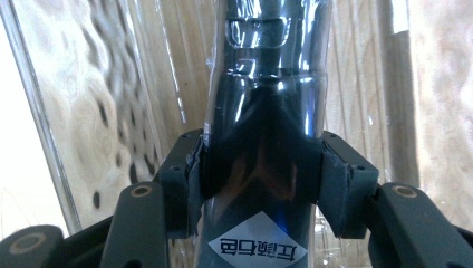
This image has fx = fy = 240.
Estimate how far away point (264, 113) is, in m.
0.072
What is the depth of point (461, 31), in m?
0.117
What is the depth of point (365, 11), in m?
0.127
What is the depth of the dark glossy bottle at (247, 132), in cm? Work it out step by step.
Real size ≈ 3.8 cm
Edges: (204, 129), (318, 137)
Size in pixels = √((318 − 204)² + (137 − 129)²) = 114 px
Depth = focal length × real size ÷ size in pixels = 240 × 3.8 ÷ 114 = 8.0 cm
